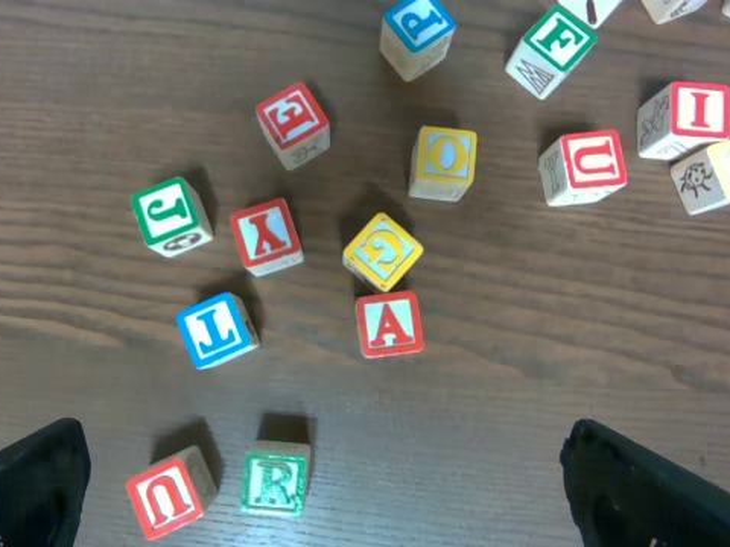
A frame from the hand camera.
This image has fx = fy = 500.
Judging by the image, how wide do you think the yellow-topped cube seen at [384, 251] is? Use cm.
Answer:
2.9
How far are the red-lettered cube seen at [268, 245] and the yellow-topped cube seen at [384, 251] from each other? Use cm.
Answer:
5.8
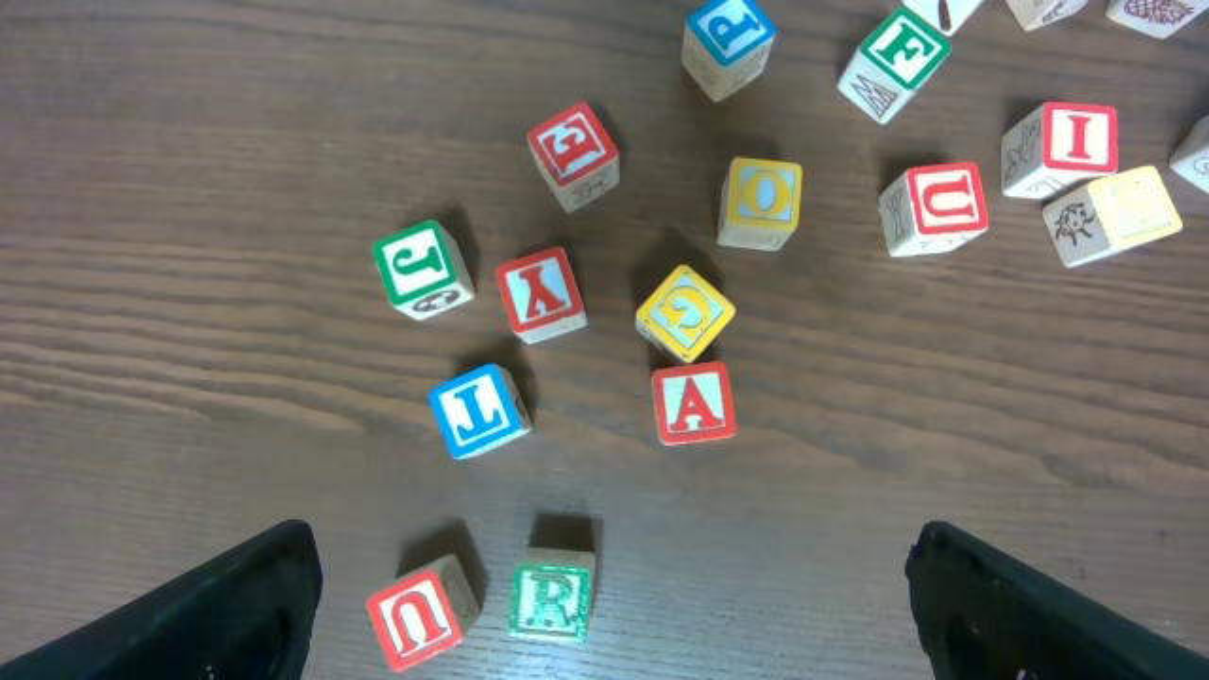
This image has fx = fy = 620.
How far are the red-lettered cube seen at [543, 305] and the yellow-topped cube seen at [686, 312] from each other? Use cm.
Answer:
5.8
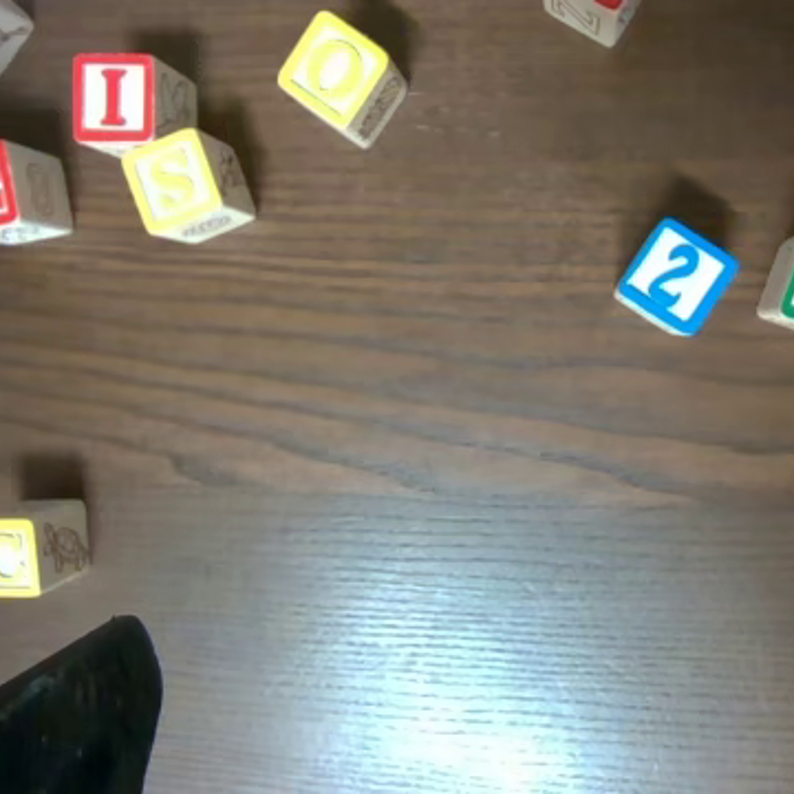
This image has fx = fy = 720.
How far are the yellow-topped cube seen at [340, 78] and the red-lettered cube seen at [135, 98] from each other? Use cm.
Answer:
7.3
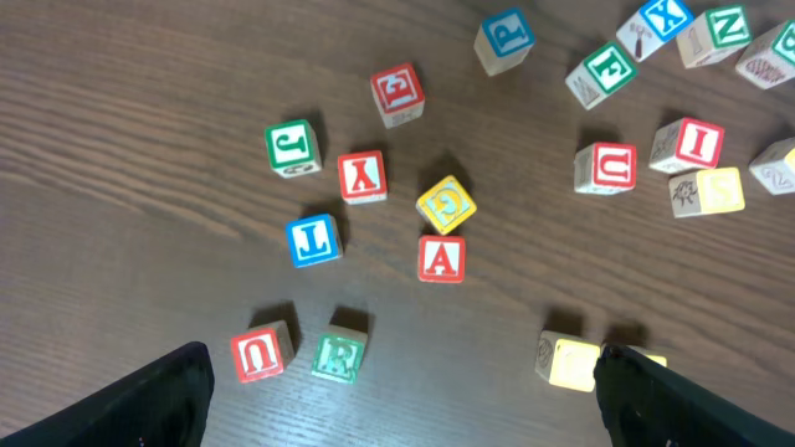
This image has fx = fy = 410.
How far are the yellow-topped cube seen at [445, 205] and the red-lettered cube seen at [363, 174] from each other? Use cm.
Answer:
5.9
